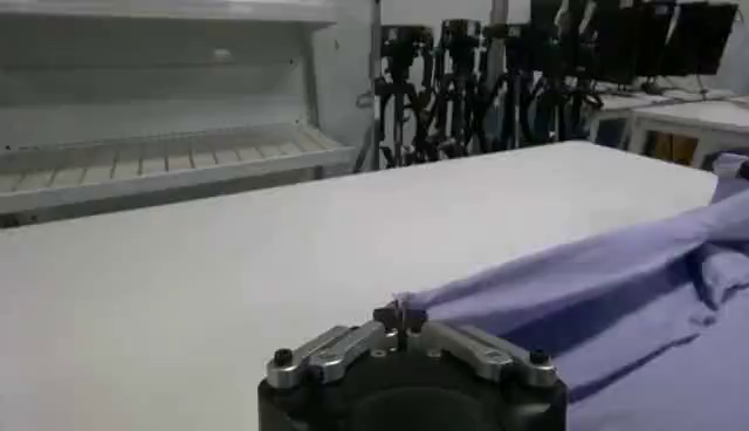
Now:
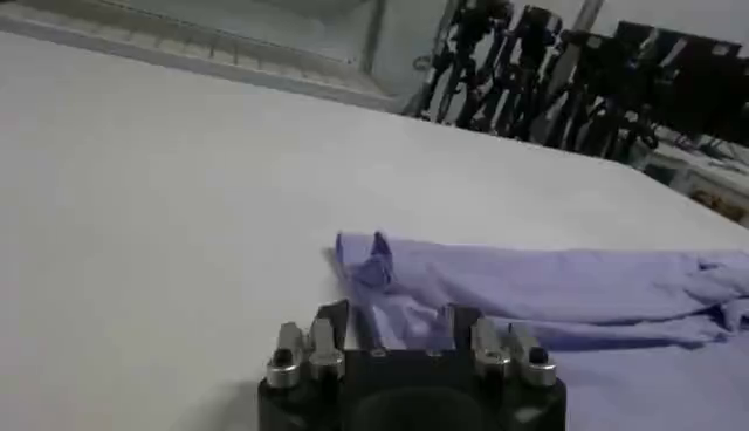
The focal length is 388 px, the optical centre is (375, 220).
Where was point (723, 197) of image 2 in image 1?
[673, 131]
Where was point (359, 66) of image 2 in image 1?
[307, 121]
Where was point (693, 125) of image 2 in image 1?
[627, 75]
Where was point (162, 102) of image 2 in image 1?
[144, 253]
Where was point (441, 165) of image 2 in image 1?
[416, 217]
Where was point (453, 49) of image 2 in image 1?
[389, 80]
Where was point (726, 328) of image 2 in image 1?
[712, 308]
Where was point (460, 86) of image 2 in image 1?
[407, 113]
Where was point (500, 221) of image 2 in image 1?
[485, 261]
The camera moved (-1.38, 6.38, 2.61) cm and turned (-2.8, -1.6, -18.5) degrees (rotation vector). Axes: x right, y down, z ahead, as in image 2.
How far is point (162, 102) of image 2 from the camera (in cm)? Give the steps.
In image 1: (144, 253)
Lens distortion: small
Without the rotation = (144, 253) rotated by (2.8, 1.6, 18.5) degrees = (162, 162)
Parallax in y = 162 - 102 = 60 px
Pixels from centre = 162 - 220 = -58 px
Depth = (focal length · move down - pixels from centre · move ahead) / parallax = (388 · 6.38 - (-58) · 2.61) / 60 = (2475.44 - (-151.38)) / 60 = 2626.82 / 60 = 43.8 cm
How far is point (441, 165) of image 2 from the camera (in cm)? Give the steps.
In image 1: (416, 217)
Lens distortion: small
Without the rotation = (416, 217) rotated by (2.8, 1.6, 18.5) degrees = (429, 213)
Parallax in y = 213 - 165 = 48 px
Pixels from centre = 213 - 220 = -7 px
Depth = (focal length · move down - pixels from centre · move ahead) / parallax = (388 · 6.38 - (-7) · 2.61) / 48 = (2475.44 - (-18.27)) / 48 = 2493.71 / 48 = 52.0 cm
